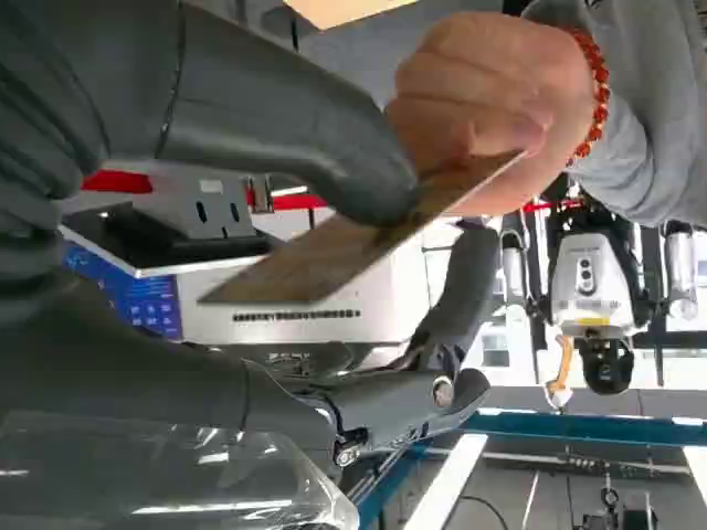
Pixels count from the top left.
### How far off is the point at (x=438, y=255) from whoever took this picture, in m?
5.932 meters

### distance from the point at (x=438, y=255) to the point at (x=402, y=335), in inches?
46.6 inches

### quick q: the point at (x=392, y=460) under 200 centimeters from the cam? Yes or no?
no

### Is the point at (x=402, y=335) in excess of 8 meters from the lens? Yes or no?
no

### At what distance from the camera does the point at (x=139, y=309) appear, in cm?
662.0 centimeters

